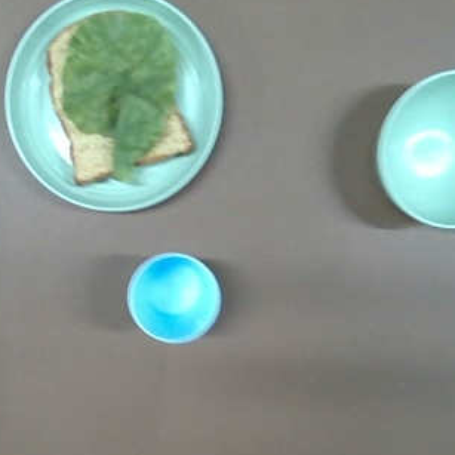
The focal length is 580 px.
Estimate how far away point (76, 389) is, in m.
0.594
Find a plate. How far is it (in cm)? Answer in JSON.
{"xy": [40, 140], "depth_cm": 54.4}
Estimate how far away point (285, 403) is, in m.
0.590
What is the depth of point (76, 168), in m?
0.537
